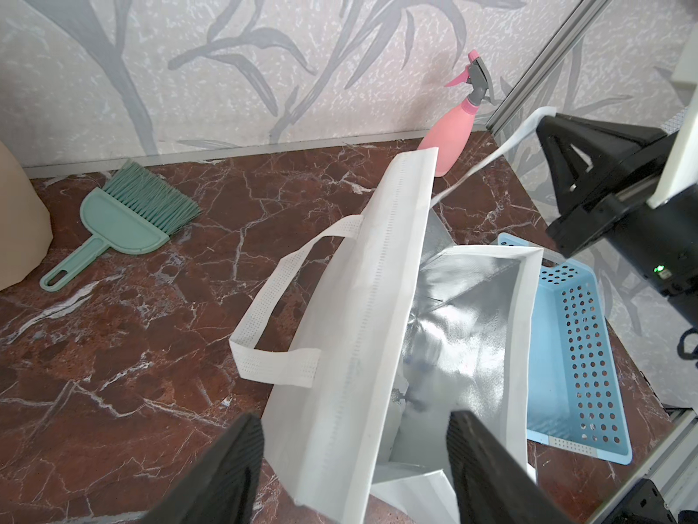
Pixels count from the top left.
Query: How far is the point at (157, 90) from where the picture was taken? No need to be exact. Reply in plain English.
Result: From the lens, the point at (157, 90) is about 421 mm away.
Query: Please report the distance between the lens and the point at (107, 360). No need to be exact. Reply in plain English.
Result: Measured from the camera, the point at (107, 360) is 358 mm away.
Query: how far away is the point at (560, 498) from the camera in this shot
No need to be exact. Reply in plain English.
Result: The range from the camera to the point at (560, 498) is 438 mm.
